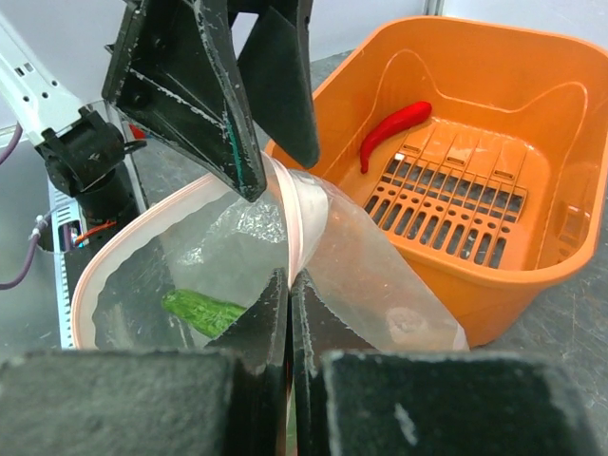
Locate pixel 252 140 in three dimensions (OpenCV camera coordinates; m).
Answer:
(-0.023, -0.039, 0.184)

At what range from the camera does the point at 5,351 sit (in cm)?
43.8

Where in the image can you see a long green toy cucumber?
(202,311)

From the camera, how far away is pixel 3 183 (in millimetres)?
623

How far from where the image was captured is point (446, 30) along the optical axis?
1.747ft

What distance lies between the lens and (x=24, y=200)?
59.4 centimetres

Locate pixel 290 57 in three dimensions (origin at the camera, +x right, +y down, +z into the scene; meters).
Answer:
(-0.008, -0.096, 0.230)

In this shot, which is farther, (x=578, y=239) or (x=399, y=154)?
(x=399, y=154)

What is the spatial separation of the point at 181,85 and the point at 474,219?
1.366ft

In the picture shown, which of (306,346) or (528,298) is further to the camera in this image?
(528,298)

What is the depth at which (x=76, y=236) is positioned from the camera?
54.5 cm

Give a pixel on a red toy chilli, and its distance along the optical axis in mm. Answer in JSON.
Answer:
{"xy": [395, 128], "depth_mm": 596}

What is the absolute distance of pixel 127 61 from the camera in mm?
173

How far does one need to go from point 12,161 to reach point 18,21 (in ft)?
0.71

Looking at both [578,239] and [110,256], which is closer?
[110,256]

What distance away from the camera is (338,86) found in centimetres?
46.6

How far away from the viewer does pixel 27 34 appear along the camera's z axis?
2.101 ft

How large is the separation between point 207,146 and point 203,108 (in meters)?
0.02

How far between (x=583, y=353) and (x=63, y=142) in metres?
0.59
